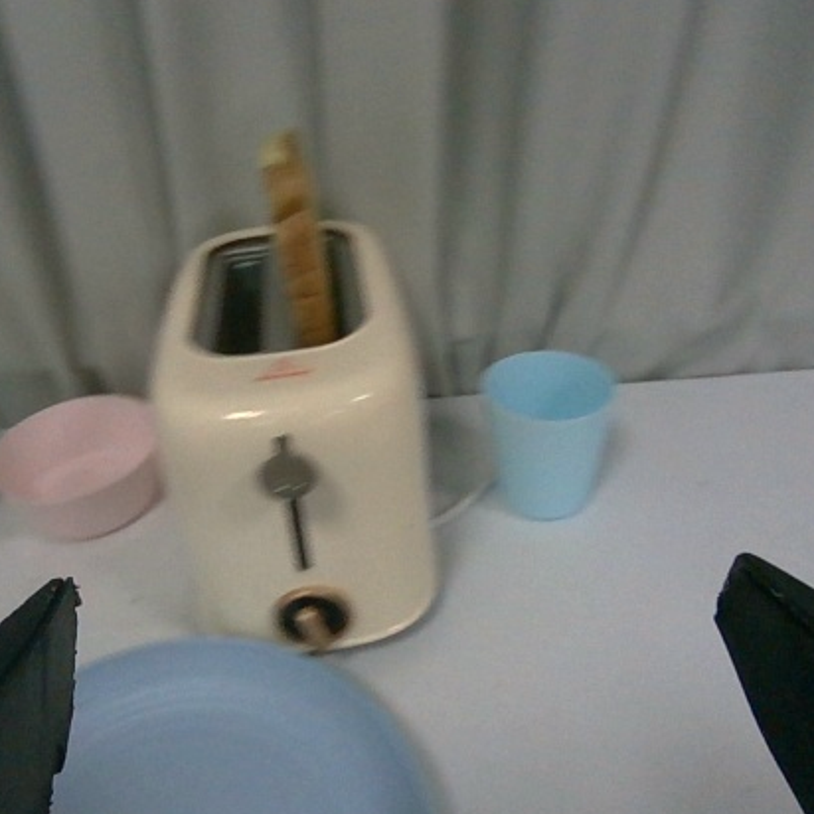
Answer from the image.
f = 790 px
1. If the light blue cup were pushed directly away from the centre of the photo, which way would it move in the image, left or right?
right
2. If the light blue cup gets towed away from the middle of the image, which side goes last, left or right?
left
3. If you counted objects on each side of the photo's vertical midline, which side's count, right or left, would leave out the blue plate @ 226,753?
right
